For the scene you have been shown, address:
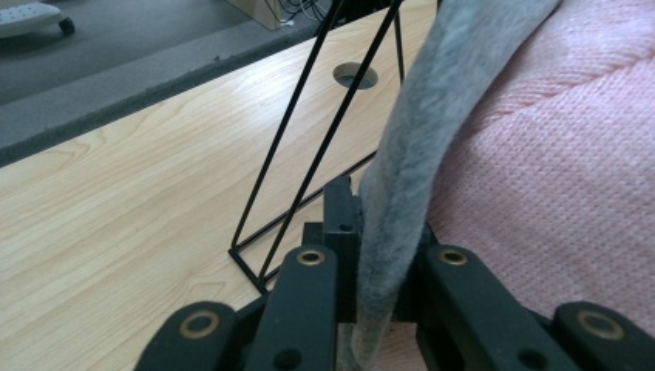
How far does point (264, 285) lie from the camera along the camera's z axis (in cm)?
21.6

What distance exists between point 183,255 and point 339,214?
0.170m

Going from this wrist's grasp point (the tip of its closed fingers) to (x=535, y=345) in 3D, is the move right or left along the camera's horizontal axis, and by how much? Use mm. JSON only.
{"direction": "right", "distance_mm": 21}

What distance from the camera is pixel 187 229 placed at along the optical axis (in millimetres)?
235

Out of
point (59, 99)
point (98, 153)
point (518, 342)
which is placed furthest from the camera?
point (59, 99)

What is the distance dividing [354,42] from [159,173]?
0.274 meters

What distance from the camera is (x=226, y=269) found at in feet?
0.721

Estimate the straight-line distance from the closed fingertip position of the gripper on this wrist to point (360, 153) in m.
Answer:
0.184

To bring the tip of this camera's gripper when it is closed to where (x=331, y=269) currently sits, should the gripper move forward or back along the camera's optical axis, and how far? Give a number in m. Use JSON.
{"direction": "back", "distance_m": 0.045}

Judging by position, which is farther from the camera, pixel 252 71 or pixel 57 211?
pixel 252 71

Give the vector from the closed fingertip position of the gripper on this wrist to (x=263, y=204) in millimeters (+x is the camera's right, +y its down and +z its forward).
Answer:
(-58, 7, 139)

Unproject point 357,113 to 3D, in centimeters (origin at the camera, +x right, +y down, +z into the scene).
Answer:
(2.9, -7.0, 32.6)

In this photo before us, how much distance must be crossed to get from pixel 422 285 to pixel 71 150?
0.306 metres

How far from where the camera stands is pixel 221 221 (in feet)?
0.791

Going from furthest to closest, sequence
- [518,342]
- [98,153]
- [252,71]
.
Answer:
[252,71] > [98,153] > [518,342]

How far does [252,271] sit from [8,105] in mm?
1377

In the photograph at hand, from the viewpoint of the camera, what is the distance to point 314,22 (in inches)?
62.45

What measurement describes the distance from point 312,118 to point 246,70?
100 mm

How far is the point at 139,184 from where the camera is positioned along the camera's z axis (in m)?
0.254

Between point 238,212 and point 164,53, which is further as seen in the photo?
point 164,53

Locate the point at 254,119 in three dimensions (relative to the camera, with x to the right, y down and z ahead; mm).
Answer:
(-68, -61, 309)

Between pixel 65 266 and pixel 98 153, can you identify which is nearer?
pixel 65 266

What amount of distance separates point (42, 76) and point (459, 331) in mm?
1611

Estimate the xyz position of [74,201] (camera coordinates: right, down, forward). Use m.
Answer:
(-0.184, 0.012, 0.241)

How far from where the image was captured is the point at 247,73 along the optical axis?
0.351m

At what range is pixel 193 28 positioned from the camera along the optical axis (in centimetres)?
147.4

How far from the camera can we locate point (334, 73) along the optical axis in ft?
1.217
